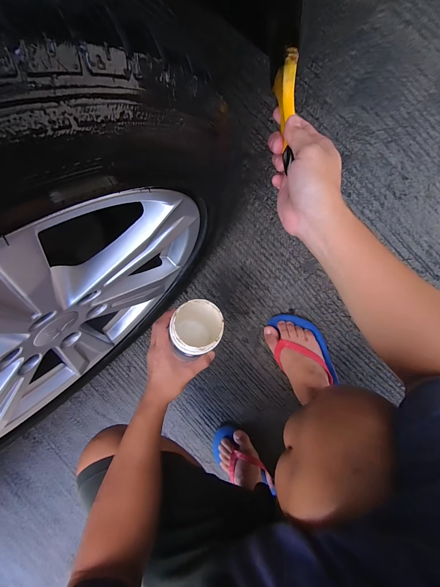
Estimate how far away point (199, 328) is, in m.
0.49
